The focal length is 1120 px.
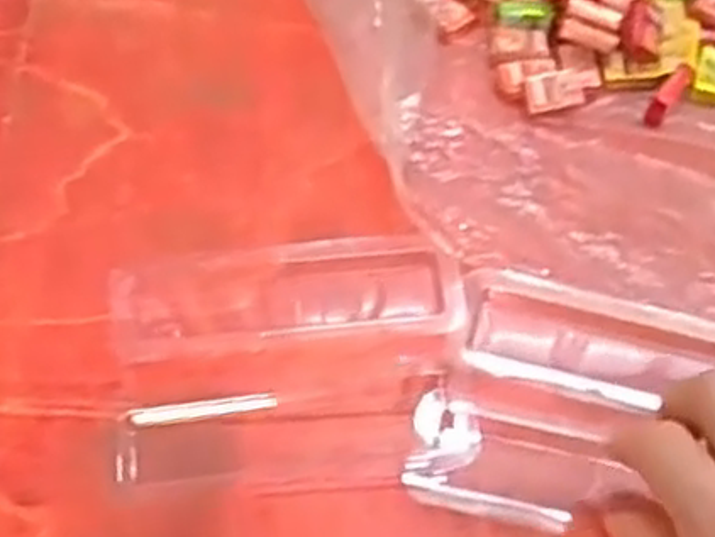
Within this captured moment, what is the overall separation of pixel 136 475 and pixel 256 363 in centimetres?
6.3

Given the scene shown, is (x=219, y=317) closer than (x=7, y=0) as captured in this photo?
Yes

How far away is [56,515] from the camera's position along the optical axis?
411mm

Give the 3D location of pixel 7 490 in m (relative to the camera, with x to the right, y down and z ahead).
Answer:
(-0.130, 0.082, 0.417)

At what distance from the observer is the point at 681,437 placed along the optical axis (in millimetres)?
344

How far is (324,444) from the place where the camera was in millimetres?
423

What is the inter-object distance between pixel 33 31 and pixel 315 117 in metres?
0.140

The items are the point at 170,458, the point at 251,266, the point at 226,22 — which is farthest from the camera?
the point at 226,22

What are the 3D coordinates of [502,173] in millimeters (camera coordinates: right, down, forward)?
(61, -40, 474)

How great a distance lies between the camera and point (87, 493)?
1.358ft

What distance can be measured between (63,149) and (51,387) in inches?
4.46

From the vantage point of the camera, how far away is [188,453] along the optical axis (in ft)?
1.380

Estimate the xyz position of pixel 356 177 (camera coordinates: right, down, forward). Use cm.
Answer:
(0.0, -3.9, 48.2)

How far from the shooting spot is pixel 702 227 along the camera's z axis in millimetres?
467

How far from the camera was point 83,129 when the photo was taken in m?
0.500

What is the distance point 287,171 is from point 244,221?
3.0cm

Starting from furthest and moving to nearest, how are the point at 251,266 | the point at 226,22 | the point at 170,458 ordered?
the point at 226,22 → the point at 251,266 → the point at 170,458

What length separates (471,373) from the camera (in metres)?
0.430

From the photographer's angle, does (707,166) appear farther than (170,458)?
Yes

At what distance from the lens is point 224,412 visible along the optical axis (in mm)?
429

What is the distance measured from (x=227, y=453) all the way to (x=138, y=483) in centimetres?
3.5

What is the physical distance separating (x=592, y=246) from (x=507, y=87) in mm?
87
